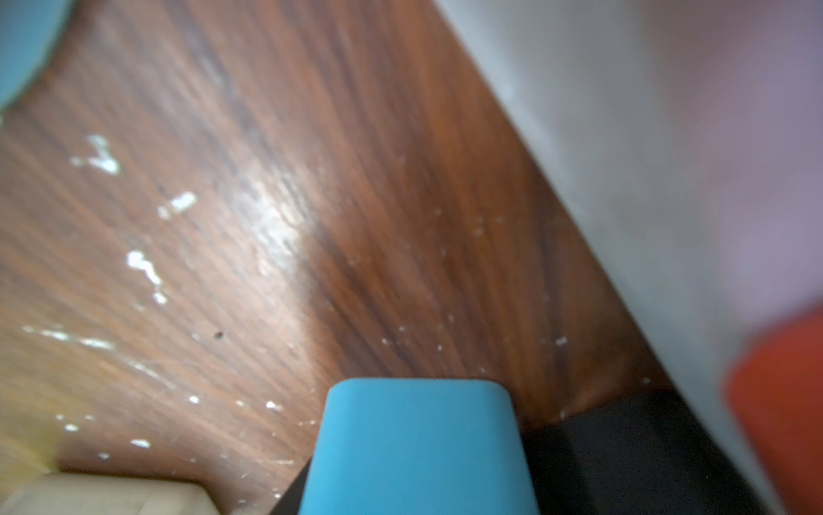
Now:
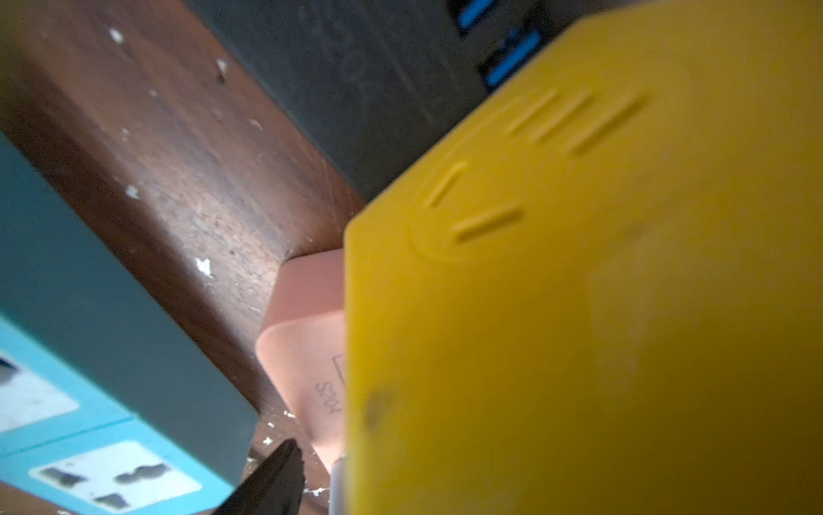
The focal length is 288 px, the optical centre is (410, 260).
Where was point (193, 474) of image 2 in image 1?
out of view
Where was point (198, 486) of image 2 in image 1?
out of view
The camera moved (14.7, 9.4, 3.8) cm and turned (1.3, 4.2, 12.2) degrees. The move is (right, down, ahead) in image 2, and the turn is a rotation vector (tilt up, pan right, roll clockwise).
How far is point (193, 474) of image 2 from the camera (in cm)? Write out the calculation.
In image 1: out of view, so can't triangulate
Estimated depth ≈ 9.6 cm
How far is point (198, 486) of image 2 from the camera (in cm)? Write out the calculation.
In image 1: out of view, so can't triangulate
Estimated depth ≈ 10.0 cm
